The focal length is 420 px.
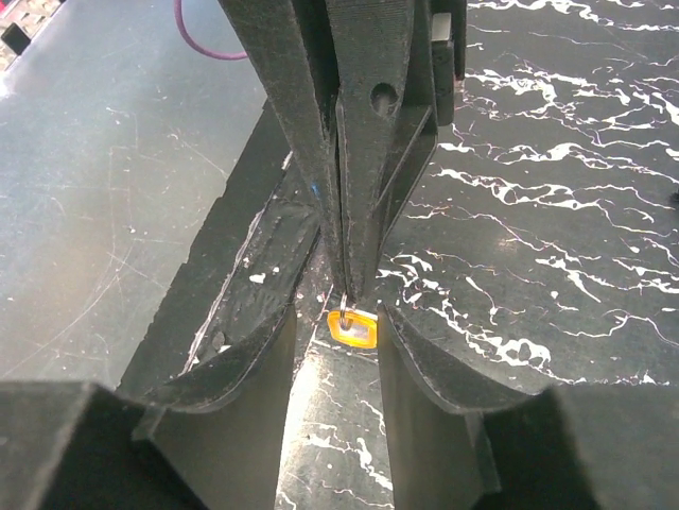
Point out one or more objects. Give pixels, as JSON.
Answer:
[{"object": "small metal keyring", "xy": [344, 306]}]

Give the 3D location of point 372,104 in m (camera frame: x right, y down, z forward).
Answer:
(0.010, -0.045, 0.122)

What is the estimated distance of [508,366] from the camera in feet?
1.170

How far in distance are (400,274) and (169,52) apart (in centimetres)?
43.2

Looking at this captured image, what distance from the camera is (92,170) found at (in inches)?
19.03

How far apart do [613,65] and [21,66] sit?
29.87 inches

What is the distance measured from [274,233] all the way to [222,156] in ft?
0.387

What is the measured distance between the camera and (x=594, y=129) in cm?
43.7

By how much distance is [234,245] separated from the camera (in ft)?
1.395

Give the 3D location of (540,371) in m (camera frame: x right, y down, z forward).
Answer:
(0.171, 0.096, 0.353)

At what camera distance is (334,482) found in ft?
1.101

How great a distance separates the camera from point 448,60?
140 millimetres

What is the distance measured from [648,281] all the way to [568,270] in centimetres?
7.0

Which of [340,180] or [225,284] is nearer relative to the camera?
[340,180]

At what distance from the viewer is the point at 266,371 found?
0.088 m

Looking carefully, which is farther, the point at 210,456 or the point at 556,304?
the point at 556,304

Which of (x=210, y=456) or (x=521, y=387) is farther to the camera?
(x=521, y=387)

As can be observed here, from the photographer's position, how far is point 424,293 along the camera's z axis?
0.388 m
